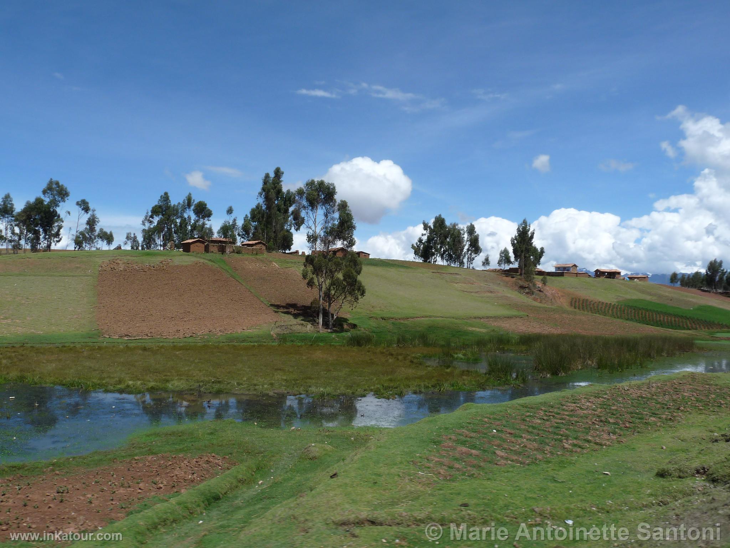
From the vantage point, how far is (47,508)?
9.62 meters

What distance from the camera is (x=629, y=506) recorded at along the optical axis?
26.7ft

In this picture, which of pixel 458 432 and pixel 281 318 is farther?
pixel 281 318

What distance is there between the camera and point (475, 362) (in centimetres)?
3625

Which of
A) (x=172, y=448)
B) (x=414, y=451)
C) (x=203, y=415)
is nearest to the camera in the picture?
(x=414, y=451)

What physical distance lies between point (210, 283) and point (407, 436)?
186 ft

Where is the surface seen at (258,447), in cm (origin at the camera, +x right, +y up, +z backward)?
(-332, -538, -1455)

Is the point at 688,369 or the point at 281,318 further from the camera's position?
the point at 281,318

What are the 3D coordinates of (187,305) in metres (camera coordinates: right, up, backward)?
(-21.07, -3.70, -55.47)

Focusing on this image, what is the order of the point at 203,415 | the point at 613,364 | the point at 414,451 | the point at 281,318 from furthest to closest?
the point at 281,318, the point at 613,364, the point at 203,415, the point at 414,451

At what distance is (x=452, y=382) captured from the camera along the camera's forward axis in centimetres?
2730

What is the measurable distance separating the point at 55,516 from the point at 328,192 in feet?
190

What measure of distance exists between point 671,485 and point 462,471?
3970mm

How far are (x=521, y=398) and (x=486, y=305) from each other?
55.3m

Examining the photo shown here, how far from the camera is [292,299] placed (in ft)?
210

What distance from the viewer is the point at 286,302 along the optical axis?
204 feet

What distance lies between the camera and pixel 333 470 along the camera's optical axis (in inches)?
416

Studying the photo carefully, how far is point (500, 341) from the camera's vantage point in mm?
46531

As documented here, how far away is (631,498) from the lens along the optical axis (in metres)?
8.52

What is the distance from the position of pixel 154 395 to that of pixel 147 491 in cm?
1329

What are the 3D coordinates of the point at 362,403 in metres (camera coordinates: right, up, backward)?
(-0.11, -6.34, -22.95)

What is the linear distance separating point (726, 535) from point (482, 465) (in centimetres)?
548

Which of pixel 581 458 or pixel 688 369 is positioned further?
pixel 688 369
